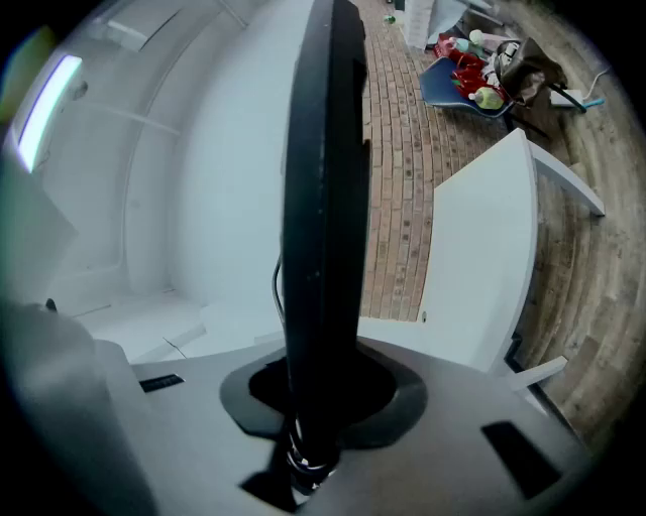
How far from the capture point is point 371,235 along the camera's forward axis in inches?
40.79

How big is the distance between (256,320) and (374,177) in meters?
1.440

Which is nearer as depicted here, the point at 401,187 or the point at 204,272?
the point at 401,187

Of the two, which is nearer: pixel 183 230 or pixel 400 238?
pixel 400 238

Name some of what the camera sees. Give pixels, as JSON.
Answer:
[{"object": "thin black slab", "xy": [322, 202]}, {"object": "thin dark cable", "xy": [274, 285]}]

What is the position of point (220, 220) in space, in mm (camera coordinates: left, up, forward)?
(952, 344, 1233)

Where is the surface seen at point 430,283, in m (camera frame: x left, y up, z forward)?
(-0.683, -0.168, 0.878)

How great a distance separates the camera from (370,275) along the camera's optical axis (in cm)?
107.3

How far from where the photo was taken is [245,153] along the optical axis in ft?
3.592

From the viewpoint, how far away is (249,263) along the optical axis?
120.4 centimetres

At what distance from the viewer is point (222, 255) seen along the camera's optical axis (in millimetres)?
1276

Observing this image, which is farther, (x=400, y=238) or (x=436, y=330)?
(x=400, y=238)

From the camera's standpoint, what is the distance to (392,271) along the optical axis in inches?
40.32

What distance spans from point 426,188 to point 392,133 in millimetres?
484

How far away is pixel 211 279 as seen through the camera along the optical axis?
137.0 centimetres

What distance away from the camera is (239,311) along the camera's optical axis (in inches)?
50.00

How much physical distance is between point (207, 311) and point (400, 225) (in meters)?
1.847

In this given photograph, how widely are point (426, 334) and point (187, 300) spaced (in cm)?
231.6
